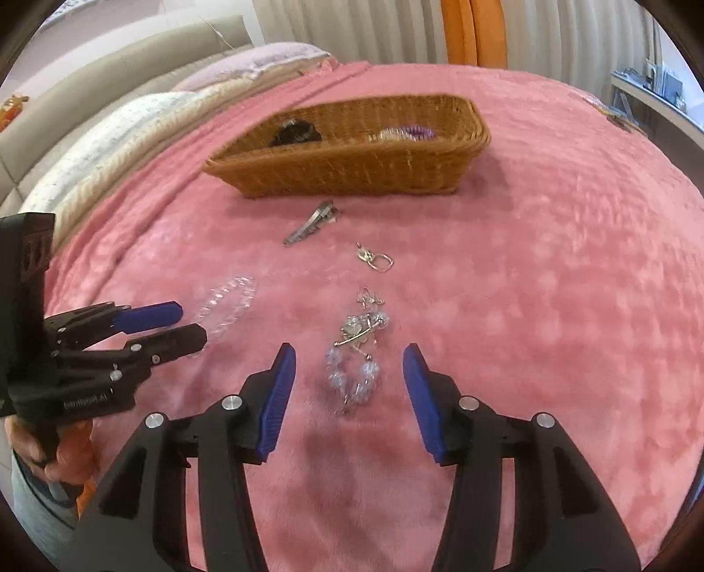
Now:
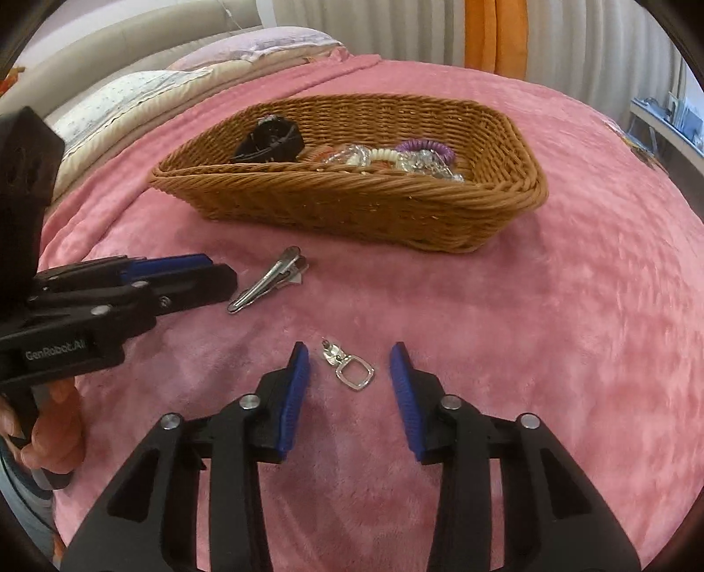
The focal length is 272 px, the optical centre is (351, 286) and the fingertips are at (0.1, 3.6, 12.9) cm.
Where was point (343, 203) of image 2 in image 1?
[359, 166]
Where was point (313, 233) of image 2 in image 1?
[339, 195]
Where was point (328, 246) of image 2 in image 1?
[351, 200]
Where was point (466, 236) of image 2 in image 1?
[442, 176]
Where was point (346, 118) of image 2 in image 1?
[350, 117]
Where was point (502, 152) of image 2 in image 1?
[464, 124]
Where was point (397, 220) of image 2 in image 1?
[396, 173]
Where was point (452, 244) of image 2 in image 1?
[436, 186]
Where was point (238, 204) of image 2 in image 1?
[280, 180]
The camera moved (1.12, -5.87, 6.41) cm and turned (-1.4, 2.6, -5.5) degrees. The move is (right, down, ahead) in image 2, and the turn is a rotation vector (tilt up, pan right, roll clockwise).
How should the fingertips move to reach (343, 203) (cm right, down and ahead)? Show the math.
Match in image 1: (359, 166)
Lens distortion: too large to triangulate
Estimated depth ≈ 13.8 cm
Right of the camera = (x - centre x) × depth / focal length = (343 - 351) × 13.8 / 272 = -0.4 cm
Down from the camera = (y - centre y) × depth / focal length = (203 - 286) × 13.8 / 272 = -4.2 cm
From the fingertips = (right, down, depth) - fingertips = (-0.4, -4.2, 13.8) - (0.1, 3.6, 12.9) = (-0.5, -7.8, 0.9) cm
Between the fingers? no
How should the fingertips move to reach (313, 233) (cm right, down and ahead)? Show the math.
Match in image 1: (339, 195)
Lens distortion: too large to triangulate
Estimated depth ≈ 18.1 cm
Right of the camera = (x - centre x) × depth / focal length = (313 - 351) × 18.1 / 272 = -2.5 cm
Down from the camera = (y - centre y) × depth / focal length = (233 - 286) × 18.1 / 272 = -3.5 cm
From the fingertips = (right, down, depth) - fingertips = (-2.5, -3.5, 18.1) - (0.1, 3.6, 12.9) = (-2.6, -7.1, 5.2) cm
Between the fingers? no
